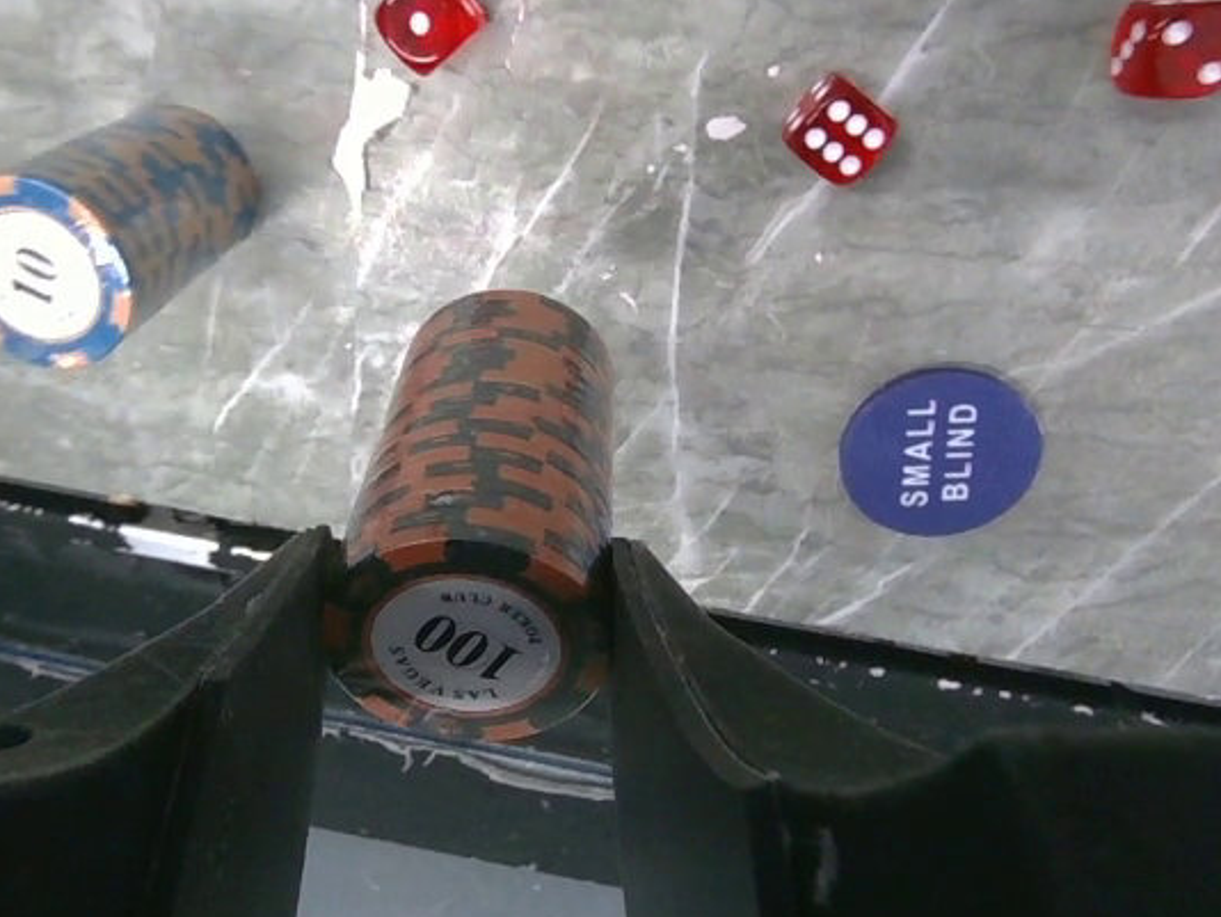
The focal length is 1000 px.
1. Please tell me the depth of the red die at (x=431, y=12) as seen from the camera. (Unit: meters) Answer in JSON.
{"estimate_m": 0.206}
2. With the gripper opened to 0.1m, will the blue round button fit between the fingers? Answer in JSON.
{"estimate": true}
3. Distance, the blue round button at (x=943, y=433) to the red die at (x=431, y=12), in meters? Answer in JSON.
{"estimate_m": 0.157}
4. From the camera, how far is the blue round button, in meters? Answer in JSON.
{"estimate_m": 0.246}
